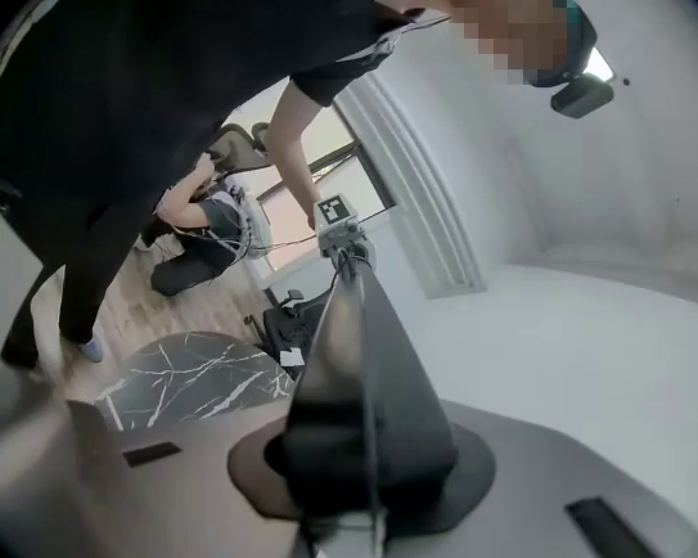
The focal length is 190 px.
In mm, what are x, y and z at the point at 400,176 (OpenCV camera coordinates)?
(522, -1073, 1885)

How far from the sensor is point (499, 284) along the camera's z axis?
1.46 m

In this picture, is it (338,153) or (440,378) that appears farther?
(338,153)

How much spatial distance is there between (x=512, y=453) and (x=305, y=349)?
1406mm

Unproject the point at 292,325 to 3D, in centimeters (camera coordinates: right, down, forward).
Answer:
(-44.6, 36.3, 147.1)

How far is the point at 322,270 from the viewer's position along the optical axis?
6.731ft

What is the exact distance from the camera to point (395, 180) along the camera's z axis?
6.345 ft

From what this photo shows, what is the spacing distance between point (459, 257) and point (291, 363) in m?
1.75

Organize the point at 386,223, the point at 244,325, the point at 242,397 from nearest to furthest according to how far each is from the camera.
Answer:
the point at 242,397
the point at 244,325
the point at 386,223

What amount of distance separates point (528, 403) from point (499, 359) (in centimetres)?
30.3

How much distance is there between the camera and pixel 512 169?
5.543 feet

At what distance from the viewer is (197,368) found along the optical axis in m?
0.43

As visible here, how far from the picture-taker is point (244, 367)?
0.58m

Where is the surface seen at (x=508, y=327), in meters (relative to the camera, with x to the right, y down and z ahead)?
(0.937, 0.269, 0.917)

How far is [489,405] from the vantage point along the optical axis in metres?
0.57

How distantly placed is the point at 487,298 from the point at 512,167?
169.3cm

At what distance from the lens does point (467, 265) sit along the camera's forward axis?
5.265 ft

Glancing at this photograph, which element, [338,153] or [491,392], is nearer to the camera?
[491,392]

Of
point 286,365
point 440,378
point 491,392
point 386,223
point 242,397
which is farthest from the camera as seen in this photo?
point 386,223

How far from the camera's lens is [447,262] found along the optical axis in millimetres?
1920

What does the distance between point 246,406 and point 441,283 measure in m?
2.05

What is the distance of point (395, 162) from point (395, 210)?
50.2cm
